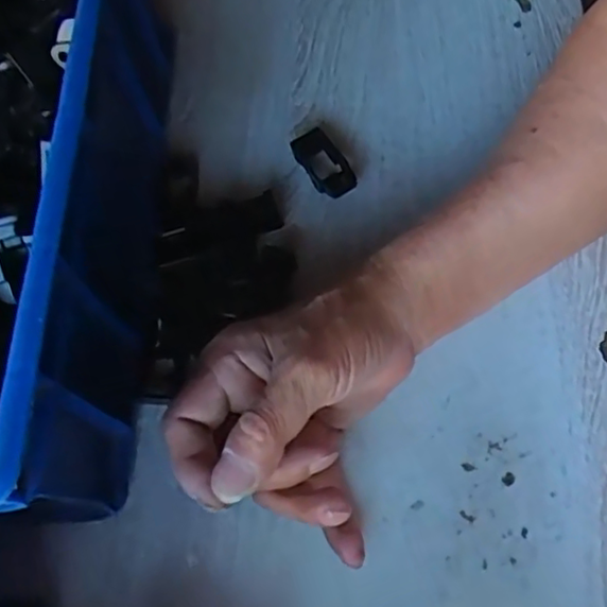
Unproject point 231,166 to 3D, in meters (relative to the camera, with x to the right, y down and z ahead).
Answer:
(-0.047, -0.091, 0.437)

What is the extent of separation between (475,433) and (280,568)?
0.393 feet

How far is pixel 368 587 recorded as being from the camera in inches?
13.12

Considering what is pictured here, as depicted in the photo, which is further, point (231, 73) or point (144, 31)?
point (231, 73)

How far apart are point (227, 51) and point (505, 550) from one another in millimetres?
370

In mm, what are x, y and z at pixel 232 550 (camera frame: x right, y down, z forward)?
(-35, 123, 349)

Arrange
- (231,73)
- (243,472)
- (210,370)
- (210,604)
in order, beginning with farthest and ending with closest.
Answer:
(231,73) → (210,604) → (210,370) → (243,472)

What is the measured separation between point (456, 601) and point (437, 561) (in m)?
0.019

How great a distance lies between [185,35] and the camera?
1.540 ft

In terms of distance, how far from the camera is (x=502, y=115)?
1.390 feet

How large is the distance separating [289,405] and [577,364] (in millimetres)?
173

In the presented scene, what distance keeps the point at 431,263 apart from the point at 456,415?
3.45 inches

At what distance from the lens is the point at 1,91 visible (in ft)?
1.206

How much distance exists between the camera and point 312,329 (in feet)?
0.994

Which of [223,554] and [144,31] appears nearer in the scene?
[223,554]

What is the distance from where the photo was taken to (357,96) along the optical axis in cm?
44.4

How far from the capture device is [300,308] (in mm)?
318

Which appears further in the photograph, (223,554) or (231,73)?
(231,73)

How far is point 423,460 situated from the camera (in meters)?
0.353

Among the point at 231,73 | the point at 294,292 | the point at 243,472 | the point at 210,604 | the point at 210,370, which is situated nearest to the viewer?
the point at 243,472

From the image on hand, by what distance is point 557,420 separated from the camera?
1.152 ft

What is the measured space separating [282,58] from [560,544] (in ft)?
1.148

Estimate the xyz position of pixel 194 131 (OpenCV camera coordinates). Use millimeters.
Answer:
(-73, -116, 445)
